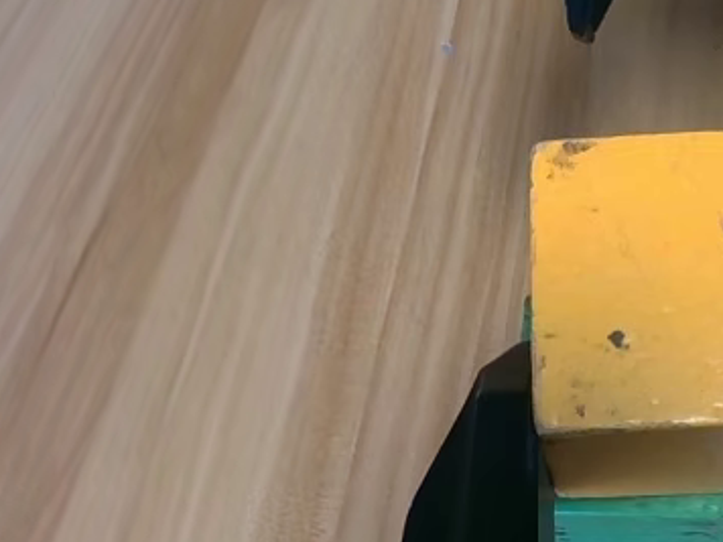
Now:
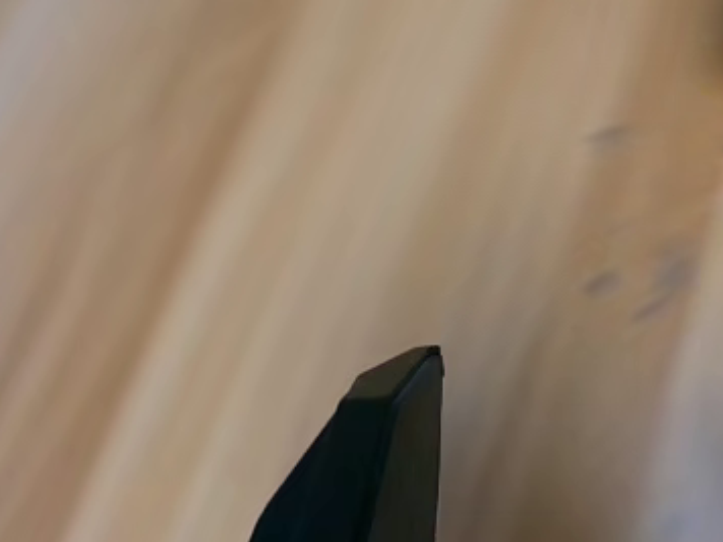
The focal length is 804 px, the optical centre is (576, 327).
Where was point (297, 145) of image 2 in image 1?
out of view
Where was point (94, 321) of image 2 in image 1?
out of view
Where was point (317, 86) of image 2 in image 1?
out of view
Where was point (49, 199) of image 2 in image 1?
out of view
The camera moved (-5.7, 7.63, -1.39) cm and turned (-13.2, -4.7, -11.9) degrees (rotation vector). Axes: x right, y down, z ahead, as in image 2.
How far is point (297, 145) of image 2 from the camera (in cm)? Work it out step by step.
Match in image 1: out of view, so can't triangulate
Depth by eye: about 23.0 cm
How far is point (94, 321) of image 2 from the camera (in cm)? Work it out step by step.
Match in image 1: out of view, so can't triangulate
Depth by eye: about 22.0 cm
